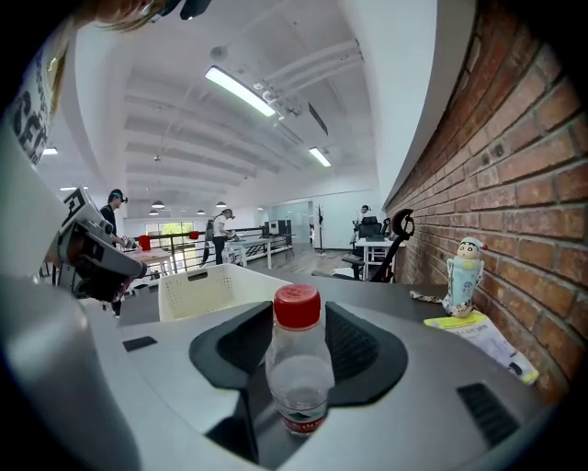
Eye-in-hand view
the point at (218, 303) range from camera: 444 millimetres
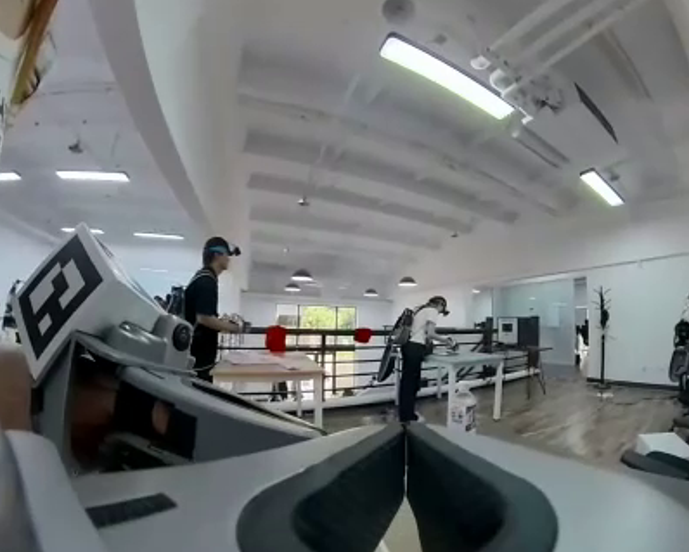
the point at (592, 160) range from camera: 1830 millimetres
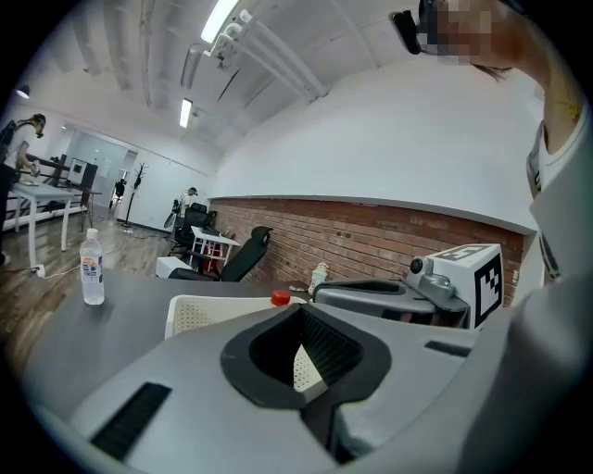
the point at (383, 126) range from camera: 745 millimetres
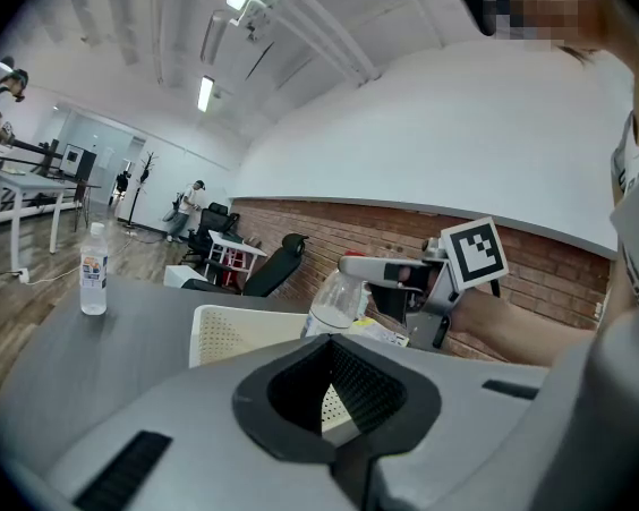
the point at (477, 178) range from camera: 554 millimetres
